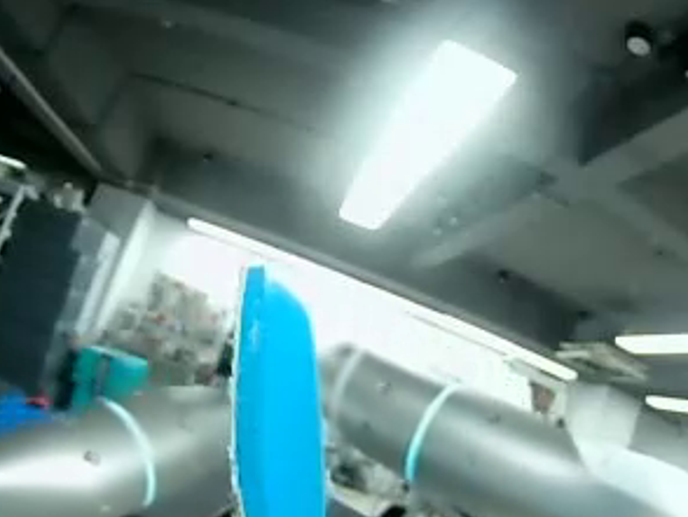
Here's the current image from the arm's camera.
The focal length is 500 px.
Q1. Compared with the surface at (80, 195), is the surface at (427, 139) farther from the camera? Return JSON.
A1. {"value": false}

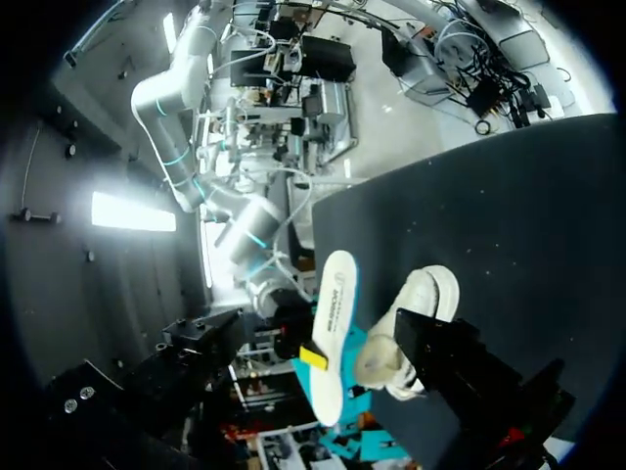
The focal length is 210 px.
Q2. Compared with the surface at (300, 90), is the surface at (469, 299) farther from the camera? Return JSON.
A2. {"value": false}

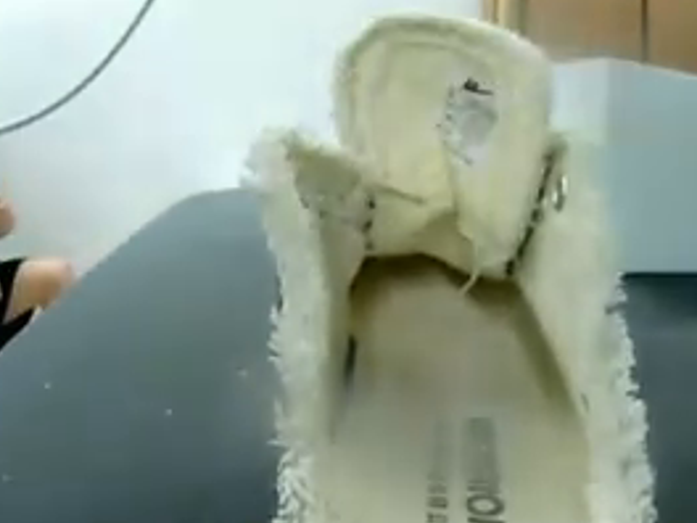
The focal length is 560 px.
Q3. Compared with the surface at (648, 17), is the surface at (88, 313) farther from the camera? Return JSON.
A3. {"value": false}

